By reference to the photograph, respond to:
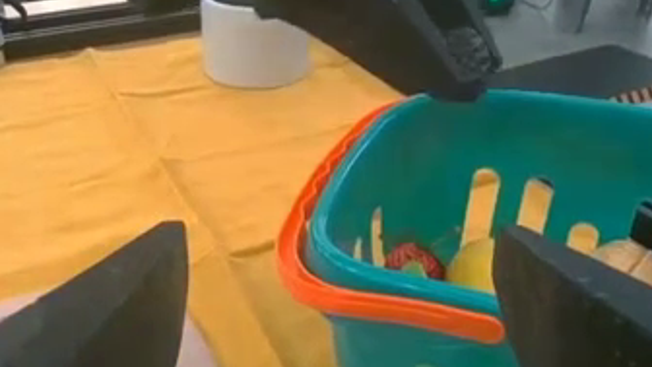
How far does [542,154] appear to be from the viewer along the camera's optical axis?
0.326m

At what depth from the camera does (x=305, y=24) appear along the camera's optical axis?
0.243m

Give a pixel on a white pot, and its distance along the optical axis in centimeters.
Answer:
(251, 39), 52.5 centimeters

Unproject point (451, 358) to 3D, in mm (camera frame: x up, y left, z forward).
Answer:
(-59, -42, 219)

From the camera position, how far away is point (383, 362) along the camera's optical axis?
0.239 m

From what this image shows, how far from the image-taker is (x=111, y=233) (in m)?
0.368

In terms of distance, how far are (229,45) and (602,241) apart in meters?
0.332

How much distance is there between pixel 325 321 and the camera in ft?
1.037

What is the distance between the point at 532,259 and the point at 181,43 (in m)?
0.590

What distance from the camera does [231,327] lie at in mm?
310

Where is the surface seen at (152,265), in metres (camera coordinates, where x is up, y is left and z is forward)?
(-0.011, 0.024, 0.085)

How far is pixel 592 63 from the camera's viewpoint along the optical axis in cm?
287.1

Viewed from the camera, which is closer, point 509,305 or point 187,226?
point 509,305

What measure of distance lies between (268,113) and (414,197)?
208mm

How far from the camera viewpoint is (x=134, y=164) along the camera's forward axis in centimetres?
43.5

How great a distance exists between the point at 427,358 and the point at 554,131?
0.151 m

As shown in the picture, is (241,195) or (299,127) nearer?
(241,195)
